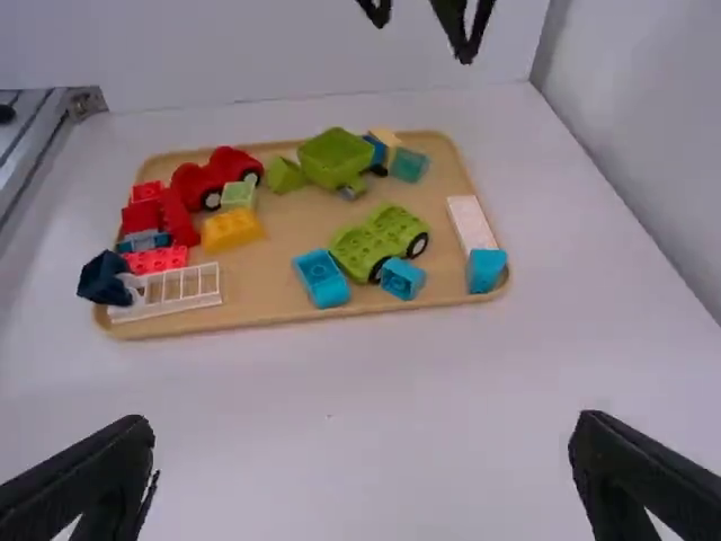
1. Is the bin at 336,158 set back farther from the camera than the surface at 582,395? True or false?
True.
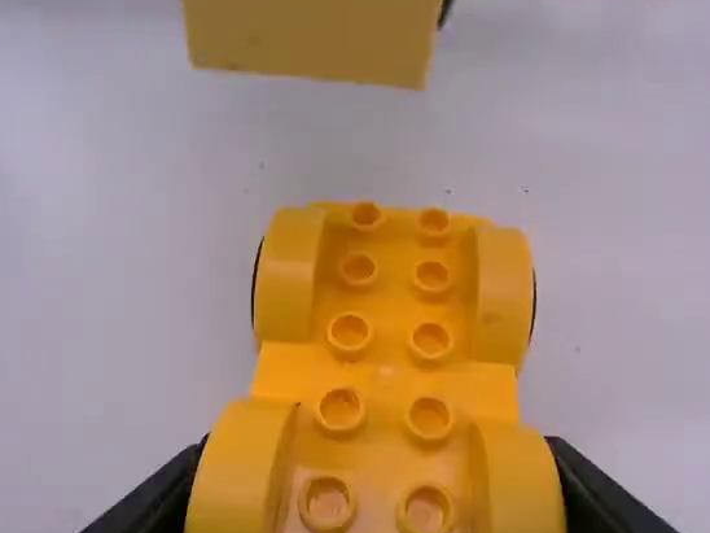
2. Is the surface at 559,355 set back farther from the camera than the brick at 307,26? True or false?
True.
